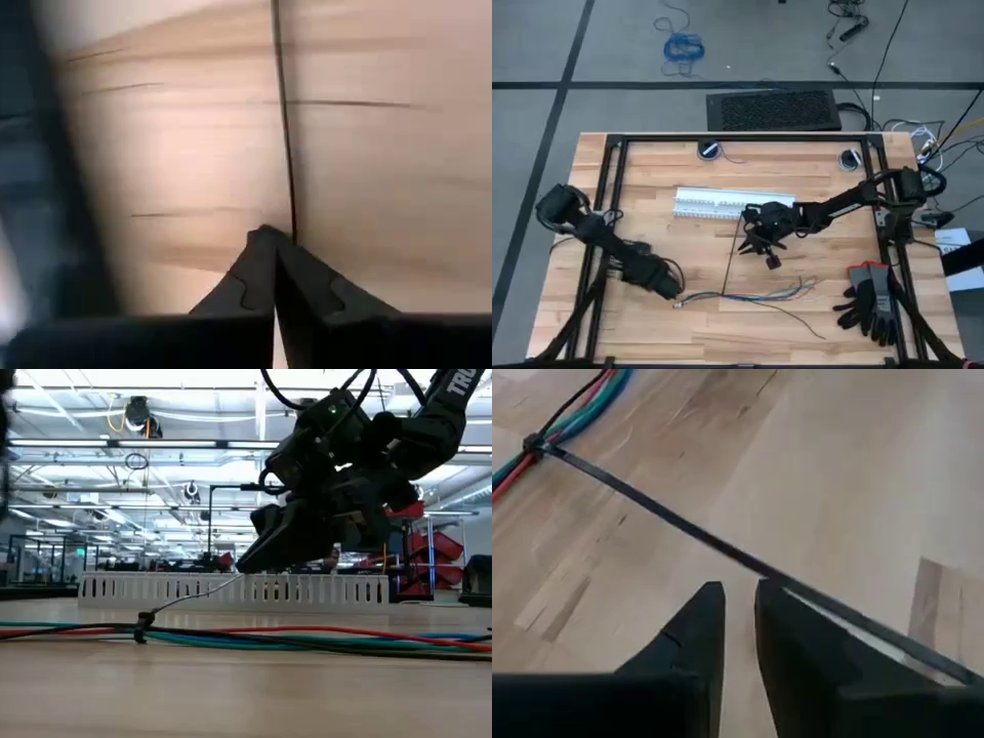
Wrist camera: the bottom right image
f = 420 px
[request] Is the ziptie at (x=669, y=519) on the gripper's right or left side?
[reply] Pretty sure it's left.
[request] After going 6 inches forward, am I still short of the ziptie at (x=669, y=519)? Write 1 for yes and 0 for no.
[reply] 0
